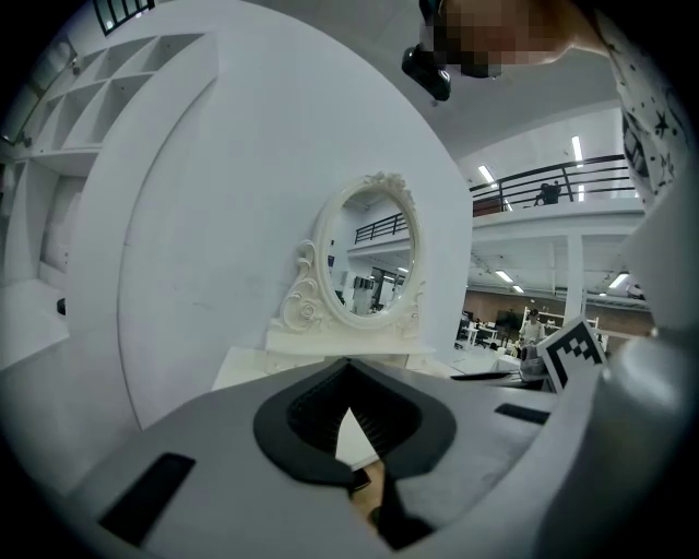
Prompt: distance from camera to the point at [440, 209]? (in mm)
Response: That's 913 millimeters.

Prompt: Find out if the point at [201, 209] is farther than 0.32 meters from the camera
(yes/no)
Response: Yes.

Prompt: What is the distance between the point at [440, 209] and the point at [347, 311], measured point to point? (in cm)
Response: Close to 86.5 centimeters.

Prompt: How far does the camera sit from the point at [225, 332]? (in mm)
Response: Roughly 488 millimeters.

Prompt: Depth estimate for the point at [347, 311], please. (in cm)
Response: 63.0 centimeters.

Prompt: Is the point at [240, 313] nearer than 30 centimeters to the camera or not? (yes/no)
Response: No.

